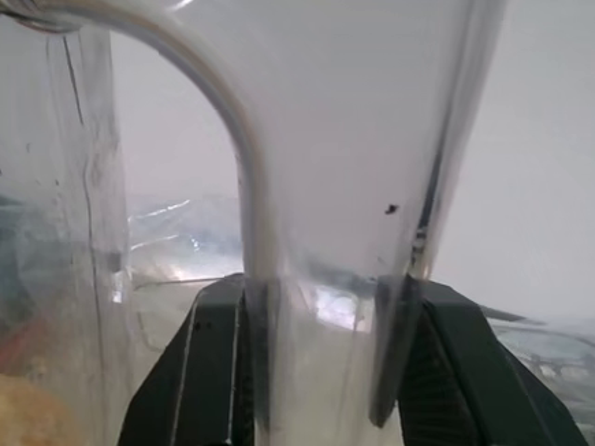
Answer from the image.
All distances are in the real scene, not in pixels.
Pixel [160, 389] and pixel [549, 412] sit about 5.2 cm from each other.
Pixel [516, 365] sits 8.2 cm from the camera.
In this image, the depth of pixel [386, 408] is roughly 8.8 cm.
From the lens, pixel [480, 364] is about 7.6 cm away.
